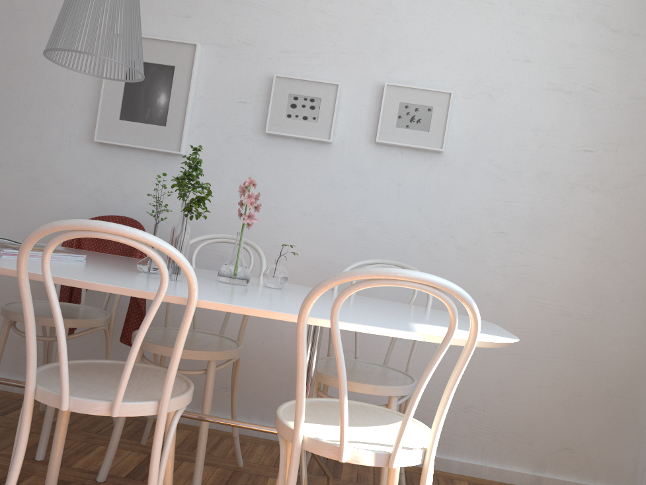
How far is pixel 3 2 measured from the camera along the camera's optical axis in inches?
114

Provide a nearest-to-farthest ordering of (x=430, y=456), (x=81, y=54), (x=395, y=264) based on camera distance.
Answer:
(x=430, y=456) < (x=395, y=264) < (x=81, y=54)

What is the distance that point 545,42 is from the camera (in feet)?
8.75

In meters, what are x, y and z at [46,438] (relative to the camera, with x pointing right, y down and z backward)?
(-1.02, 0.72, -2.16)

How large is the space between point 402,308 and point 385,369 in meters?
0.36

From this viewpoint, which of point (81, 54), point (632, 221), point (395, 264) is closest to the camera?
point (395, 264)

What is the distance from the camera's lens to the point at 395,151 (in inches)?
107

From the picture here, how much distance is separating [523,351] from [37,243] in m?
2.09

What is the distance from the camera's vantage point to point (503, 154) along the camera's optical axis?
2676mm

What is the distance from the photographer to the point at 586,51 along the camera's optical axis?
265cm

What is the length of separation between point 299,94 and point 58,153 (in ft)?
3.95

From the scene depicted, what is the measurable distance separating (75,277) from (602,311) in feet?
7.31

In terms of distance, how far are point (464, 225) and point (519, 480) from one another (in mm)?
1181

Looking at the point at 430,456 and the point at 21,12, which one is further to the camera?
the point at 21,12

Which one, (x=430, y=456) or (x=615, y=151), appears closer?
(x=430, y=456)

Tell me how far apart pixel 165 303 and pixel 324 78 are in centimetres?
130

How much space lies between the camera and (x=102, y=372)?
5.14ft

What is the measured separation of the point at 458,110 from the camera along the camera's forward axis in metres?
2.70

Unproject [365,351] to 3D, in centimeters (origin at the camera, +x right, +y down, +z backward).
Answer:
(20, 50, -272)

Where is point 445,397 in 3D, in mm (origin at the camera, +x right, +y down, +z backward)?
(276, 347, -1306)

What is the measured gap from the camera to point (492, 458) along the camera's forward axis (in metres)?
2.66

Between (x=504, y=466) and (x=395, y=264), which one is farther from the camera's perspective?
(x=504, y=466)

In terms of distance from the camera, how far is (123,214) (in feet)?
9.26
